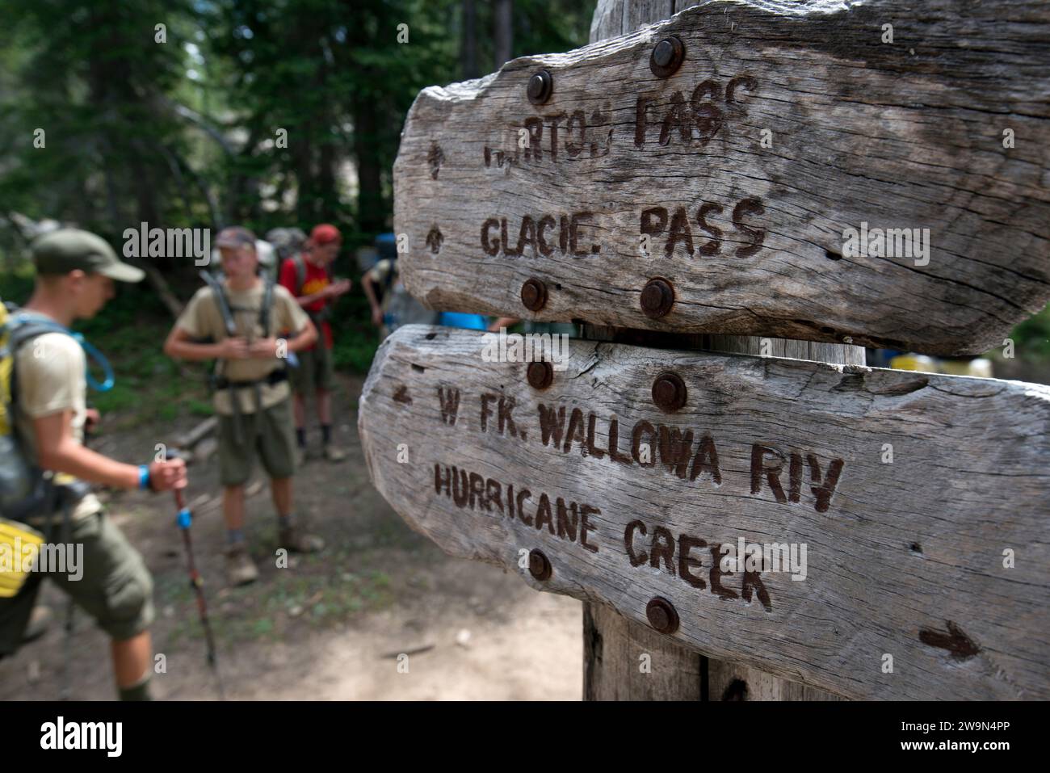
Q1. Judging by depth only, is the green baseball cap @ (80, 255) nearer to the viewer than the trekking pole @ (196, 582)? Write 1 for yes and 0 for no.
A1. 1

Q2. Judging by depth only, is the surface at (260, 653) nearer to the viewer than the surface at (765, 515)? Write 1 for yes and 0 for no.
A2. 0

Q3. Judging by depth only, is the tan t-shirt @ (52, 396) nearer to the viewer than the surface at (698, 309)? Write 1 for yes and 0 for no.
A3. 0

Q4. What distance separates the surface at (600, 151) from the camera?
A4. ~1.18 m

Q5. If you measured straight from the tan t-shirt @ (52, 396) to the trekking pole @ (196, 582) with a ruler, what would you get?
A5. ~0.70 m

